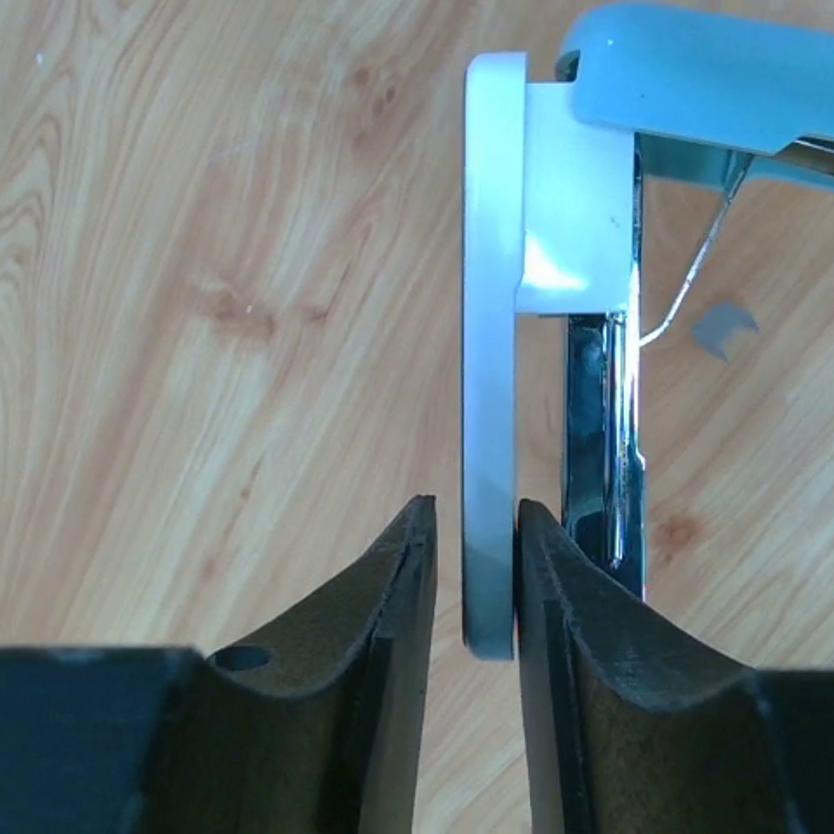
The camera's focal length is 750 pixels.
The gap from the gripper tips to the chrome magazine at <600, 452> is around 1.3 inches.
